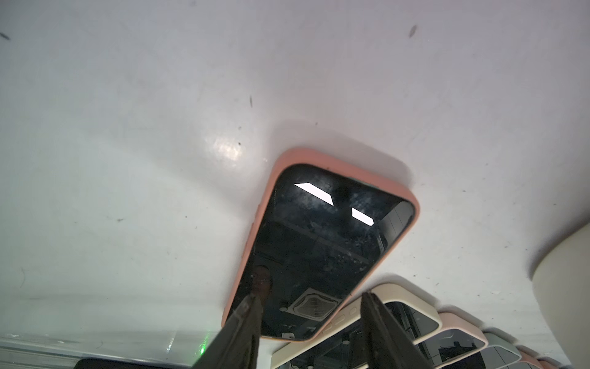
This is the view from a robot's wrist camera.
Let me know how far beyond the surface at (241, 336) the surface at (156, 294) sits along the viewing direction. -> Close to 7.1 cm.
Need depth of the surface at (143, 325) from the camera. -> About 16.5 cm from the camera.
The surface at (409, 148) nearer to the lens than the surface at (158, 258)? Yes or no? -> yes
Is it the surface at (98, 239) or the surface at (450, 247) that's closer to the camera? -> the surface at (98, 239)
